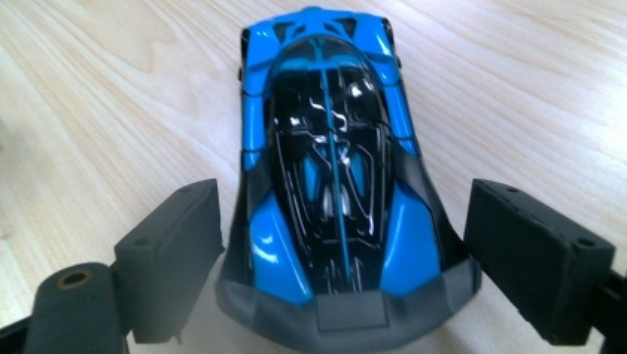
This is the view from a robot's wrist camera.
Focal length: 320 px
* **3D dist the spot at (477, 20) to the car near (331, 147):** 5 in
* **the spot at (487, 220)/the car near (331, 147) farther from lens:** the car near (331, 147)
* **camera range to the spot at (606, 188):** 5 in
